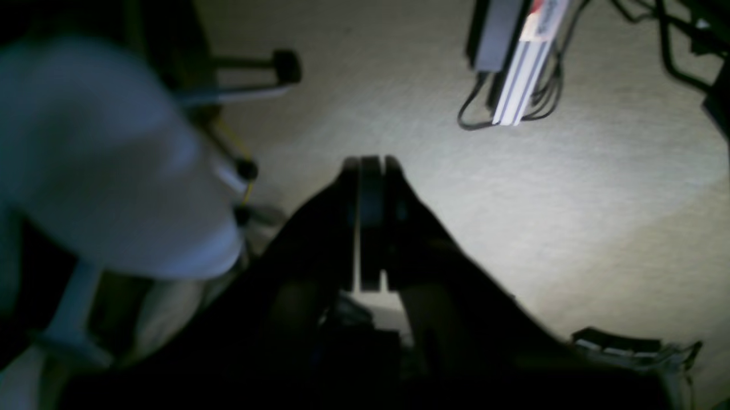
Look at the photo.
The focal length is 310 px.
Query: How far back from the lens is the point at (x=504, y=147), in cm? Roughly is fine.
Result: approx. 66 cm
